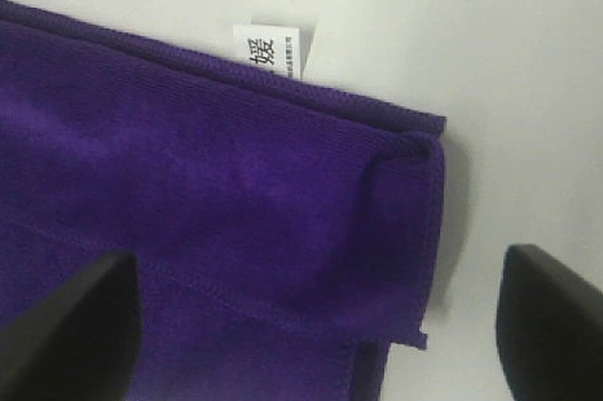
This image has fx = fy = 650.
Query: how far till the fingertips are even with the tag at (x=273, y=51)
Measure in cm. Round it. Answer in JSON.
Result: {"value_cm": 13}
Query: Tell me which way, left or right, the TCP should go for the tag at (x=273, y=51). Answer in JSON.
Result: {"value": "left"}
